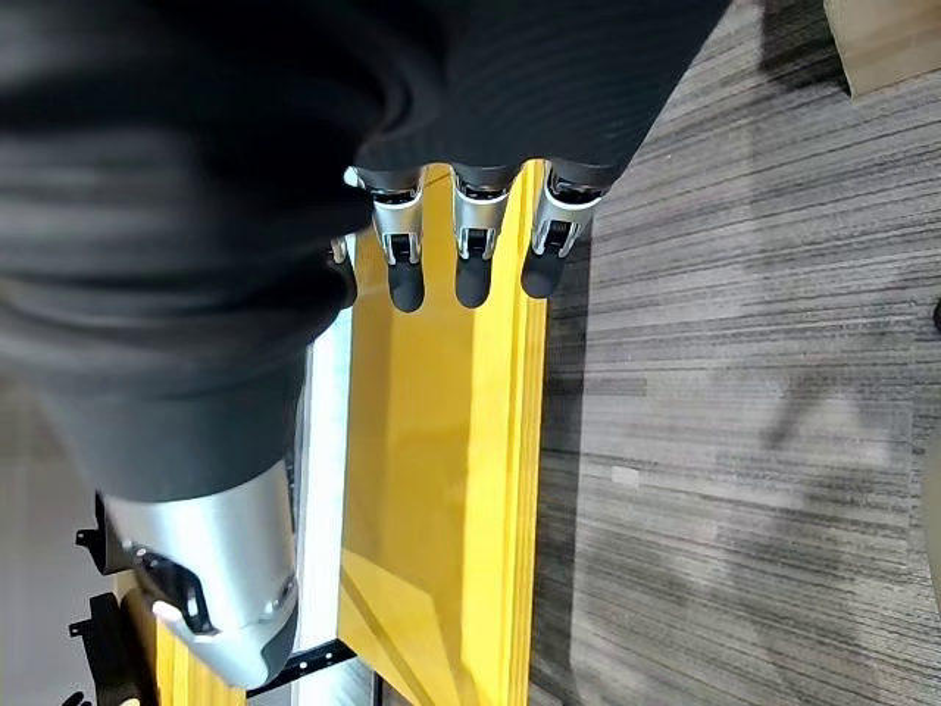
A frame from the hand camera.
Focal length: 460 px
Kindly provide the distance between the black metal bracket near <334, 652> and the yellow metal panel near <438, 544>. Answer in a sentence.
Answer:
The direct distance between the black metal bracket near <334, 652> and the yellow metal panel near <438, 544> works out to 416 mm.
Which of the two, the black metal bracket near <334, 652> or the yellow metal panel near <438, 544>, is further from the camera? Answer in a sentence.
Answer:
As for the black metal bracket near <334, 652> and the yellow metal panel near <438, 544>, the farther away is the black metal bracket.
